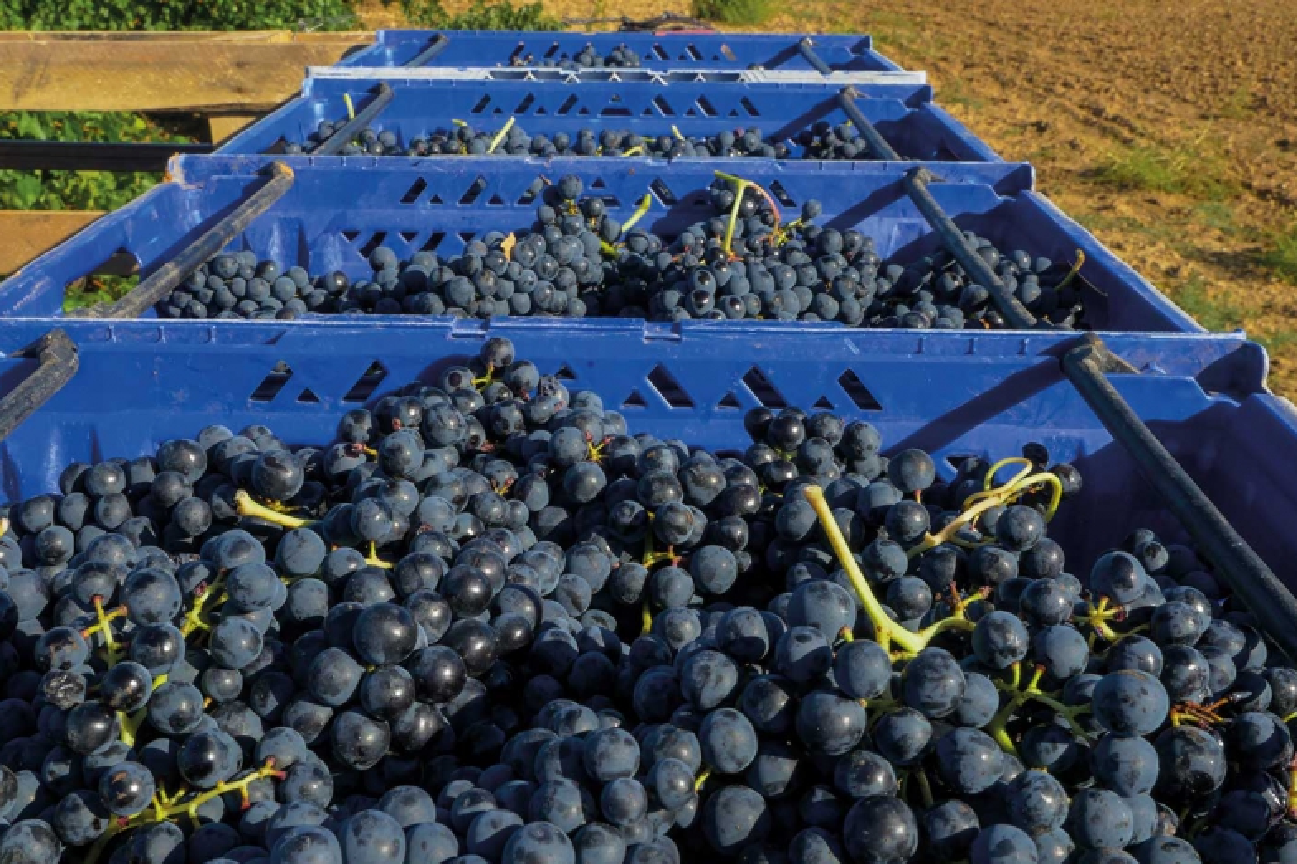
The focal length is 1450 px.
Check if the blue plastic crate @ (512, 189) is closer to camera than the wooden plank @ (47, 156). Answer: yes
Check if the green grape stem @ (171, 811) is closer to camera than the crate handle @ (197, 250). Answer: yes
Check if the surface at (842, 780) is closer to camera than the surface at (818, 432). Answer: yes
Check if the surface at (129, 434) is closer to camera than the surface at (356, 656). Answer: no
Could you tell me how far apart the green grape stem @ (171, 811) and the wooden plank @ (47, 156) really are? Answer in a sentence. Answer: The distance separating the green grape stem @ (171, 811) and the wooden plank @ (47, 156) is roughly 78.2 cm.
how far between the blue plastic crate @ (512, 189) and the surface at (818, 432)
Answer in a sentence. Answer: distance from the blue plastic crate @ (512, 189) to the surface at (818, 432) is roughly 31.3 cm
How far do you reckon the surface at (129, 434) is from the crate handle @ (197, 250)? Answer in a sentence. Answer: The actual distance between the surface at (129, 434) and the crate handle @ (197, 250) is close to 11.9 cm.
